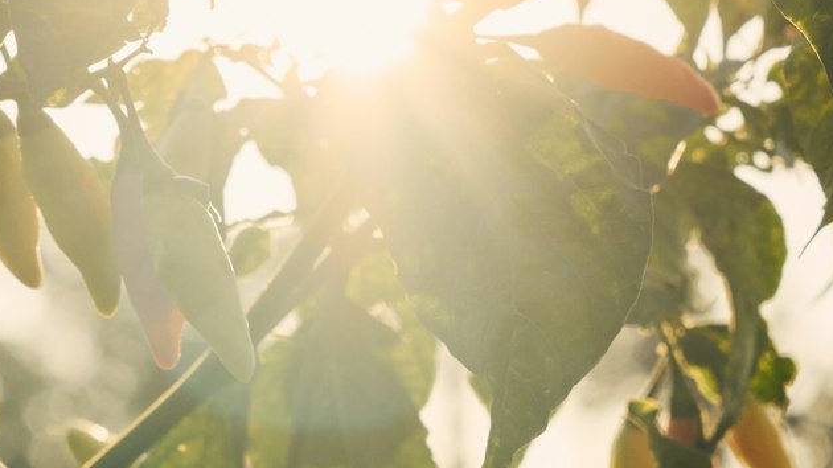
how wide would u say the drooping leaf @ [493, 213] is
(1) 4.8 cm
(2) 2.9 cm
(1) 4.8 cm

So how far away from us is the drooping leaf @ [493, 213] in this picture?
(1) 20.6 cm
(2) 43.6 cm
(2) 43.6 cm

